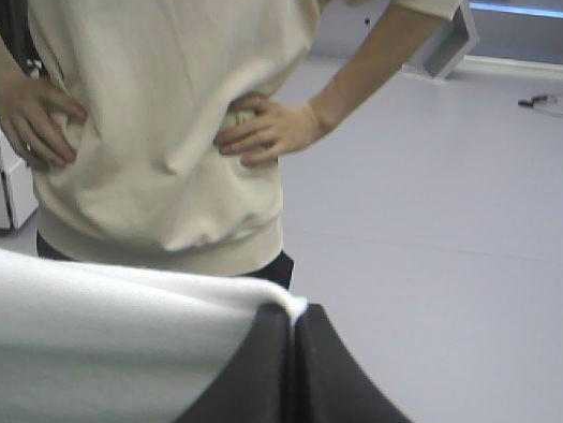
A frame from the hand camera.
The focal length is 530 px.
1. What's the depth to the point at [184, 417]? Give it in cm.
7.6
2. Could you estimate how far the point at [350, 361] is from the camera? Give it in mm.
92
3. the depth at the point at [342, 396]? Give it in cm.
8.1
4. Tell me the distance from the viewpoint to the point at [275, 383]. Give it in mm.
86
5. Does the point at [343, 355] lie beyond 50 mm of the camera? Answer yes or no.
yes
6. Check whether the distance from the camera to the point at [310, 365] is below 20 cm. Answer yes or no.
yes
